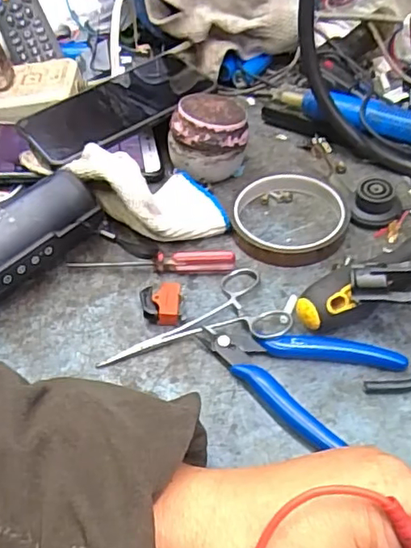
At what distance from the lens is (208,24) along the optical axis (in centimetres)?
52.3

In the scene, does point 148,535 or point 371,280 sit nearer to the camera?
point 148,535

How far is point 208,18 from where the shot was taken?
519mm

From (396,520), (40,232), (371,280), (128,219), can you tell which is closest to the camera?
(396,520)

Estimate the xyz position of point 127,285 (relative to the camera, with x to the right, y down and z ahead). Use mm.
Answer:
(-56, 8, 400)

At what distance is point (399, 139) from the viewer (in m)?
0.458

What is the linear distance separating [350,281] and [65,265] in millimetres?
204

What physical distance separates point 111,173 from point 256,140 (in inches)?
6.38

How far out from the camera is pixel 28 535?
223 millimetres

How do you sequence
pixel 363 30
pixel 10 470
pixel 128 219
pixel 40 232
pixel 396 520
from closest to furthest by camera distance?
pixel 396 520
pixel 10 470
pixel 40 232
pixel 128 219
pixel 363 30

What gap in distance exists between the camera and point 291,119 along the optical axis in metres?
0.505

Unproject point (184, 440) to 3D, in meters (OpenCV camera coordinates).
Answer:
(-0.009, 0.071, 0.237)

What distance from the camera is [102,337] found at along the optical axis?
0.371 metres

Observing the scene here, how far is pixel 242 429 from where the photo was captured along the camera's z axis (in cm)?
32.2

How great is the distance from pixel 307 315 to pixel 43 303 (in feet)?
0.605

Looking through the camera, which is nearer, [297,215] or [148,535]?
[148,535]

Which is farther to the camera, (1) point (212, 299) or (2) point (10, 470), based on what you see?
(1) point (212, 299)

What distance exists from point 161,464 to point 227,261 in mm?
200

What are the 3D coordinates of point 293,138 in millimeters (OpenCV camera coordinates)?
(79, -121, 505)

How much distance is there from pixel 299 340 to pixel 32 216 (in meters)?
0.198

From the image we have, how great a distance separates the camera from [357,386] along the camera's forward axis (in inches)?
13.29

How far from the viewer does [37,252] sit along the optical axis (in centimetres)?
37.9
